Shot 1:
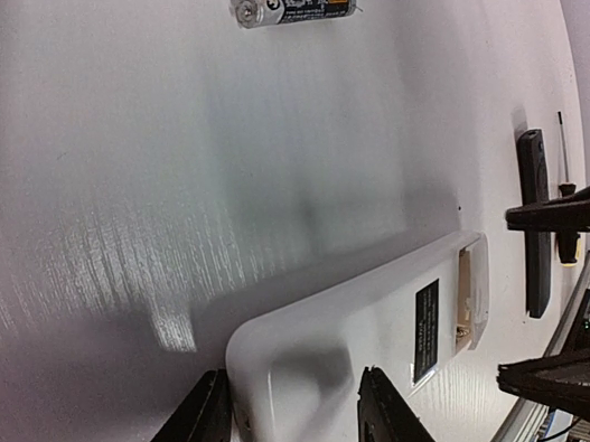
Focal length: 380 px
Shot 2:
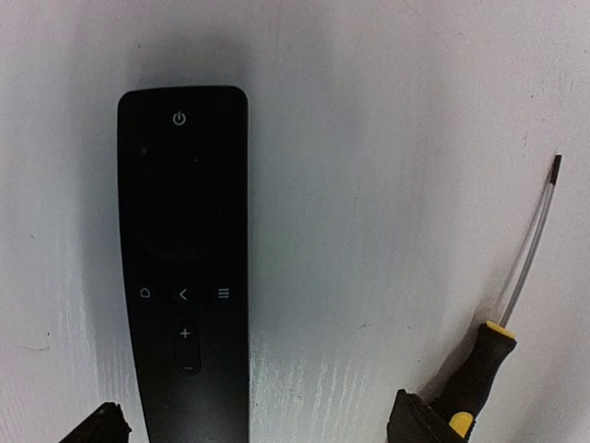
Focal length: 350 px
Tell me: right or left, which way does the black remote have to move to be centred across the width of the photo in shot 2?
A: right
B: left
A
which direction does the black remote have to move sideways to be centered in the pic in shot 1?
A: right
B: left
B
